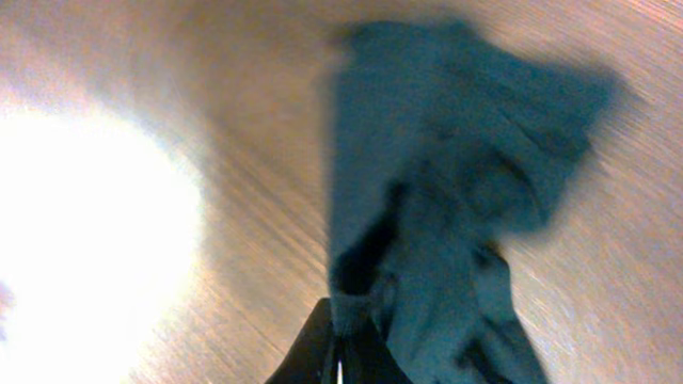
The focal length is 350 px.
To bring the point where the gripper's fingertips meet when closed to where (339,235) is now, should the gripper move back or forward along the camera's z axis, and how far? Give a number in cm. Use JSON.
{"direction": "forward", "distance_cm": 17.0}

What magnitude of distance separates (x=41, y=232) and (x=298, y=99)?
0.284 metres

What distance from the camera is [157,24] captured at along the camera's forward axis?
31.3cm

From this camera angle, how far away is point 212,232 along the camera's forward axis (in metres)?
0.289

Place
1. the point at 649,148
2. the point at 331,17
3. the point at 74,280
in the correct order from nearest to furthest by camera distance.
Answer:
the point at 649,148
the point at 331,17
the point at 74,280

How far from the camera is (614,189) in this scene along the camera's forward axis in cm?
22.6

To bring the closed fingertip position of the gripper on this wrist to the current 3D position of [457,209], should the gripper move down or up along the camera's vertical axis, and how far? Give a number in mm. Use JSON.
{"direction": "up", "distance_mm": 22}

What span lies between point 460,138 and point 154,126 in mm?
259

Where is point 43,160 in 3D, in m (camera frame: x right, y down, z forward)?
(-0.288, -0.030, 0.335)

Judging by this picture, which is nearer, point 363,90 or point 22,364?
point 363,90

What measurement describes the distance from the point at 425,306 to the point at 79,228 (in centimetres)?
31.7

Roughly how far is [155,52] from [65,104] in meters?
0.108

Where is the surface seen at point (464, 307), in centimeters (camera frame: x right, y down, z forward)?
(8.8, 8.2, 24.1)

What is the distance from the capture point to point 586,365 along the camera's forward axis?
22.4cm

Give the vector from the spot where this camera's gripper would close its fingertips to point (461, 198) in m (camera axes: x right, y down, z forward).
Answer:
(0.087, -0.029, 0.149)

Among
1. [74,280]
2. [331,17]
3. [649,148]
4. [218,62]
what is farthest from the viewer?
[74,280]

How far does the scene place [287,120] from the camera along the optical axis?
0.279m

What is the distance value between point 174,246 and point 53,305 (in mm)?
144

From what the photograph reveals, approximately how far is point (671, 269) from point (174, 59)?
1.324ft

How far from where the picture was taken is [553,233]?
23.2 cm

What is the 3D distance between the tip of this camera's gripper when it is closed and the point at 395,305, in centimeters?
17.2

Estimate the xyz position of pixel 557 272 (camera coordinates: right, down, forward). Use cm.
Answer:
(14.7, 5.5, 23.1)

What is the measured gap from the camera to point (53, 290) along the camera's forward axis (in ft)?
1.066

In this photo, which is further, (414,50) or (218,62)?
(218,62)

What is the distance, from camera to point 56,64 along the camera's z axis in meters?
0.337

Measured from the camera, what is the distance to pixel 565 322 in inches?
8.98
